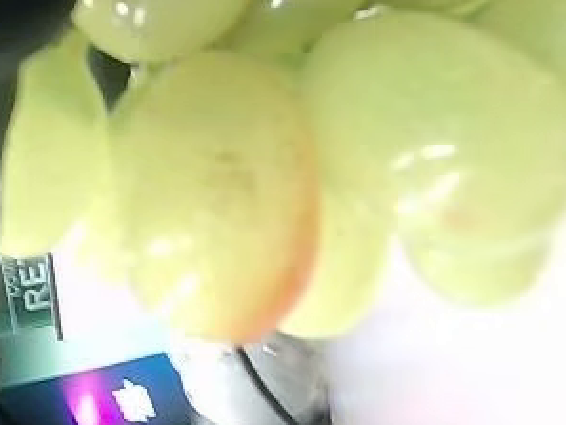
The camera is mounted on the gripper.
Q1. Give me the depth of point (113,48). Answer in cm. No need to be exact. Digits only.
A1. 8

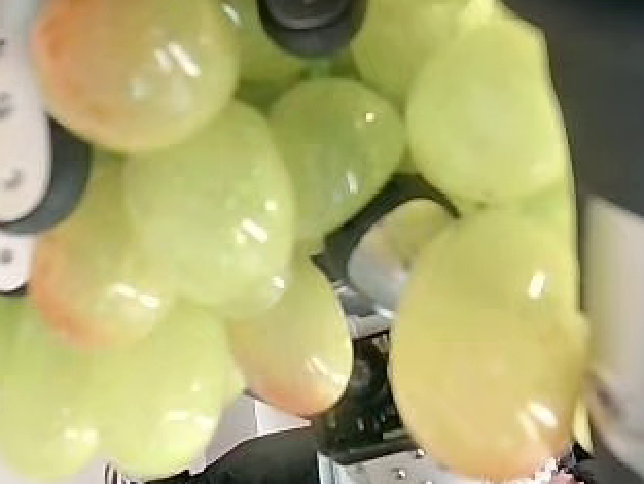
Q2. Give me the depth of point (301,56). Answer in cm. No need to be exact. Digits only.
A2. 11

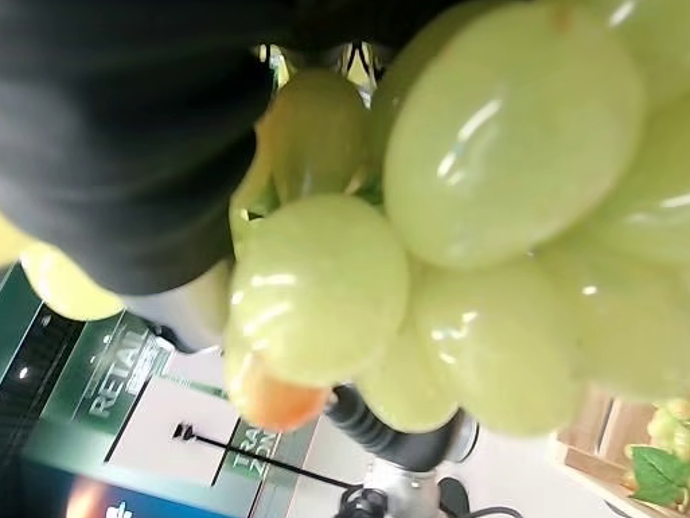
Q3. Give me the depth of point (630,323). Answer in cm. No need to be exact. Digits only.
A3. 8

